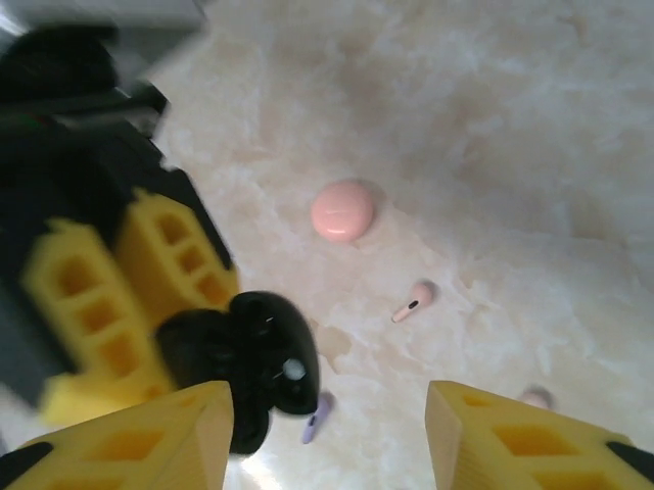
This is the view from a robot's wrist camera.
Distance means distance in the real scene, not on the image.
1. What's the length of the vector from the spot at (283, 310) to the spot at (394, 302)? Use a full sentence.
A string stretched from the spot at (283, 310) to the spot at (394, 302) would measure 18.2 cm.
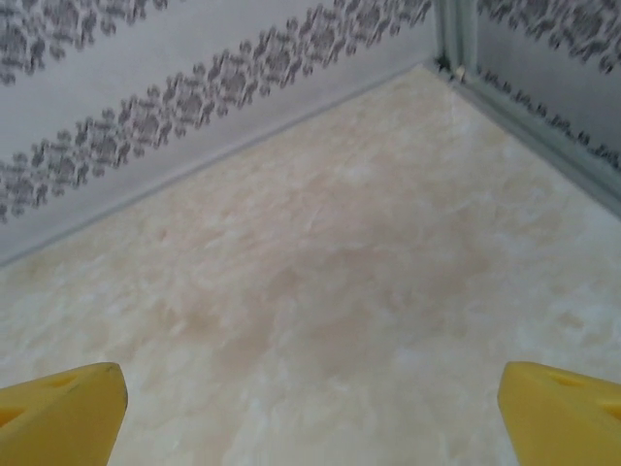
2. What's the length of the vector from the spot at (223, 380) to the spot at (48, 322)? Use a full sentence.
A string stretched from the spot at (223, 380) to the spot at (48, 322) would measure 23.9 cm.
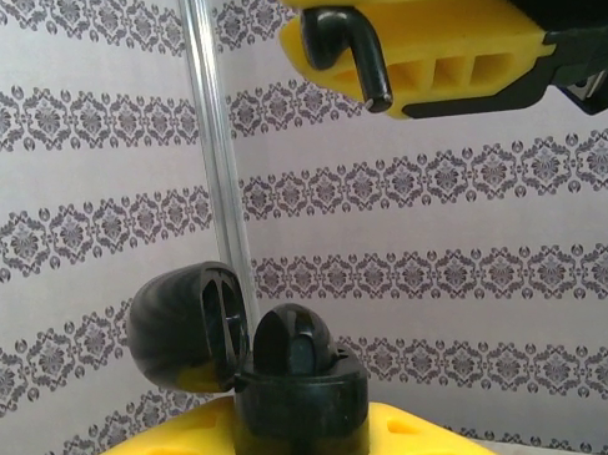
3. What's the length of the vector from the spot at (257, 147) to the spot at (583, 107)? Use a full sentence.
A string stretched from the spot at (257, 147) to the spot at (583, 107) would measure 64.9 cm.
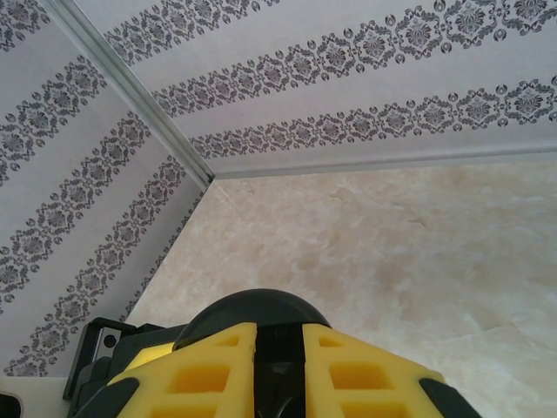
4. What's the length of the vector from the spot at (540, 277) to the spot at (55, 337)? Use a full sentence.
A string stretched from the spot at (540, 277) to the spot at (55, 337) would measure 77.6 cm.
